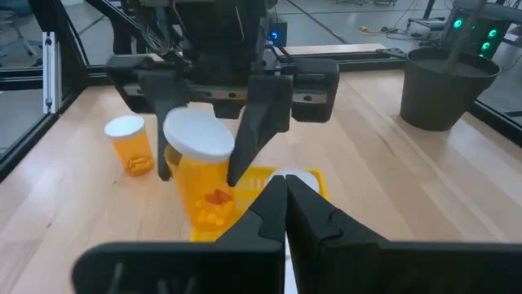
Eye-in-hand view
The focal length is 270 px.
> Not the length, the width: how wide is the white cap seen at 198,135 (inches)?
1.7in.
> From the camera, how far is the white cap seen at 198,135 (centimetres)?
16.1cm.
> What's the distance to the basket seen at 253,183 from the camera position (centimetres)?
26.8cm.
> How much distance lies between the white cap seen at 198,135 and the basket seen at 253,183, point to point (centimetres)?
11.9cm.
